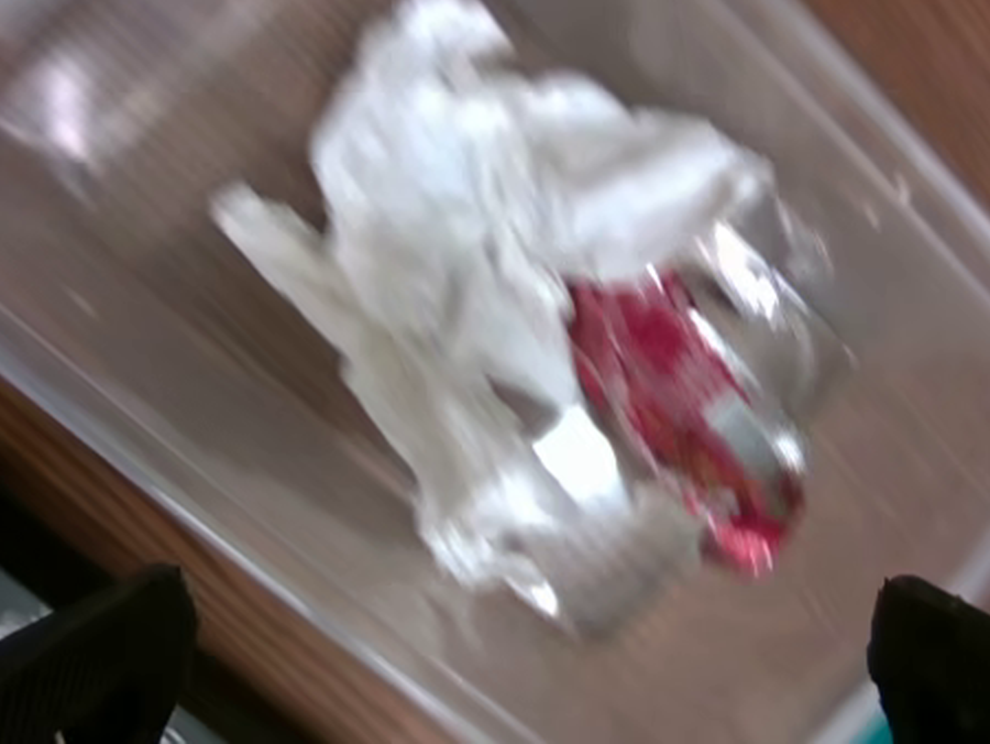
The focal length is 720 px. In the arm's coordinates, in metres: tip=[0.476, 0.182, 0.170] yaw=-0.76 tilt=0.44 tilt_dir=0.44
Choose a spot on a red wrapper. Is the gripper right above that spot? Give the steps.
Red wrapper: at (661, 388)
Going straight down, the gripper lands at: (464, 440)
Offset right in the image ≈ 0.070 m
Offset up in the image ≈ 0.012 m
Image right, in the arm's axes = (cos(yaw), sin(yaw)) = (cos(-0.76), sin(-0.76)) = (0.725, -0.689)
Image up, in the arm's axes = (-sin(yaw), cos(yaw)) = (0.689, 0.725)
Move = offset right · image right + offset up · image up = 0.070 · (0.725, -0.689) + 0.012 · (0.689, 0.725) = (0.059, -0.040) m
Goal = tip + move = (0.476, 0.182) + (0.059, -0.040) = (0.535, 0.142) m
Distance to move = √(0.059² + (-0.040)²) = 0.071 m
Lined up (within 0.02 m)? 0.071 ≥ 0.02, so no
